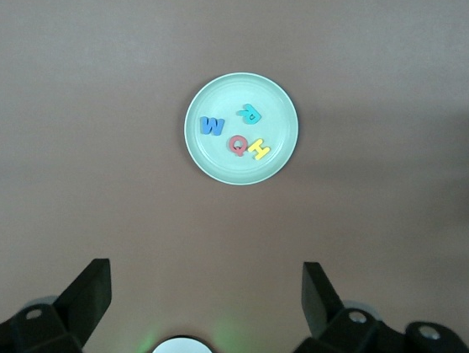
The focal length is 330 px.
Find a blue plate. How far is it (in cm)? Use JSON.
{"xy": [240, 123], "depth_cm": 58.7}
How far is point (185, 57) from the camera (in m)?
0.566
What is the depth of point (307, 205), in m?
0.630
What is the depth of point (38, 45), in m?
0.556
